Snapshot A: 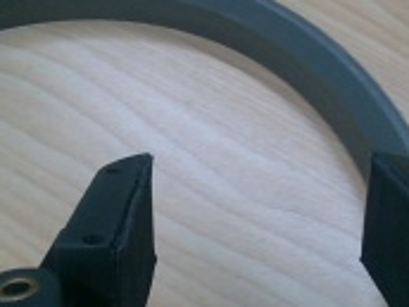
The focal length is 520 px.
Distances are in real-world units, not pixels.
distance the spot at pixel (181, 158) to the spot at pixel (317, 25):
8.5 centimeters
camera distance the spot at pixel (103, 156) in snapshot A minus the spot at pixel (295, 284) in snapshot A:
2.8 centimeters
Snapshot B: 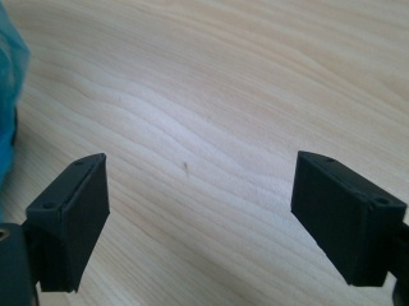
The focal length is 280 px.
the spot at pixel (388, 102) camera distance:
20.0 centimeters
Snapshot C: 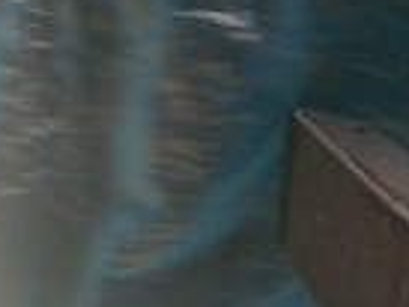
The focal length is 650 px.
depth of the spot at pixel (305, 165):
10.2 centimeters
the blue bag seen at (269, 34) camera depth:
11.4 centimeters
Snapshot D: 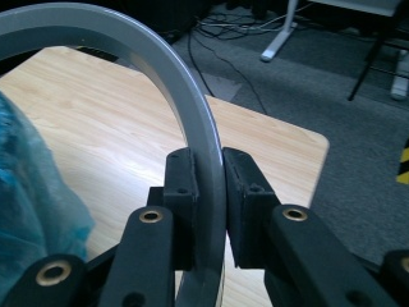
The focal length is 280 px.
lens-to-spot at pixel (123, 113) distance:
62.2 centimeters
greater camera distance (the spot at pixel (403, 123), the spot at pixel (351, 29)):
the spot at pixel (351, 29)
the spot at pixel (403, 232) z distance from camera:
117.7 centimeters
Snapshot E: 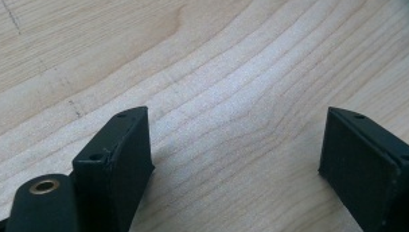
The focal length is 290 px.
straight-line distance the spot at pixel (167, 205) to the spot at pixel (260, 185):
3.4 centimeters
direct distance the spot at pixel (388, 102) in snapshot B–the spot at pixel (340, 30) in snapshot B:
7.7 centimeters
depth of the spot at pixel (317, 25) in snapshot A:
21.9 centimeters
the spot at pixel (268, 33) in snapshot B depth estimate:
23.7 centimeters
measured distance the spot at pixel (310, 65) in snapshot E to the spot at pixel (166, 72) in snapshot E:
6.5 centimeters
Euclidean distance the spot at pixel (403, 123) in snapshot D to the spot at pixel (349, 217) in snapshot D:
69.5 centimeters
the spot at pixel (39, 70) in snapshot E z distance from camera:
13.4 centimeters
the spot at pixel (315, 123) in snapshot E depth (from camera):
11.6 centimeters
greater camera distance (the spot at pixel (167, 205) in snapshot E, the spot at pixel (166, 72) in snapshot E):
the spot at pixel (166, 72) in snapshot E
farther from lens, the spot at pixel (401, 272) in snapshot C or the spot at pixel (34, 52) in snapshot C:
the spot at pixel (34, 52) in snapshot C
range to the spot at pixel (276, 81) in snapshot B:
21.1 centimeters
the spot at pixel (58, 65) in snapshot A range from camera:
21.3 centimeters
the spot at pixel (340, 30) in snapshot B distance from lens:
23.7 centimeters
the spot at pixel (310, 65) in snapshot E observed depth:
13.1 centimeters
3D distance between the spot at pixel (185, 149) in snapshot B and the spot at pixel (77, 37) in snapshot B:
15.6 centimeters
